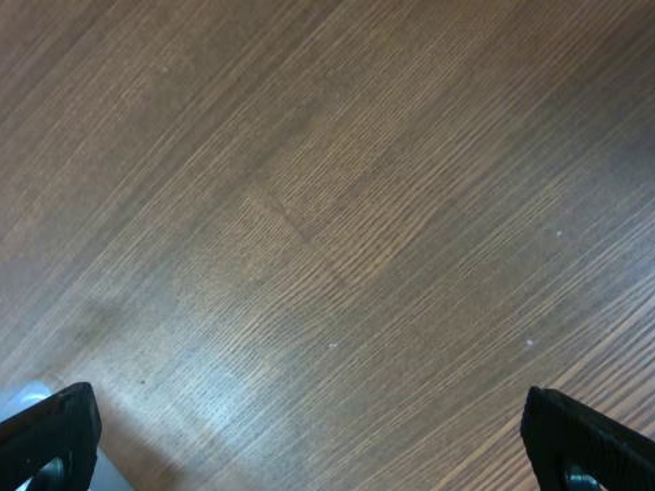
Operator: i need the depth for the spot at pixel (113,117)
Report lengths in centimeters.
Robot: about 31.6 cm
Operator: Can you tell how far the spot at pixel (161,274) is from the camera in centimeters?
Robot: about 30.9 cm
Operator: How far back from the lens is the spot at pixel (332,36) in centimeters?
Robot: about 28.9 cm
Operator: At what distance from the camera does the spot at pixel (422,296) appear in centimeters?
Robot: about 27.9 cm
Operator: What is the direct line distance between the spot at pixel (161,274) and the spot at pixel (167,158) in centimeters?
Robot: about 8.2 cm
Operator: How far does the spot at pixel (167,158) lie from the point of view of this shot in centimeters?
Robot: about 30.9 cm
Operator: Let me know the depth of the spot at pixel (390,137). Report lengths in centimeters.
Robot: about 28.3 cm
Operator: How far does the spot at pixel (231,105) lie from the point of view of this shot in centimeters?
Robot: about 30.1 cm
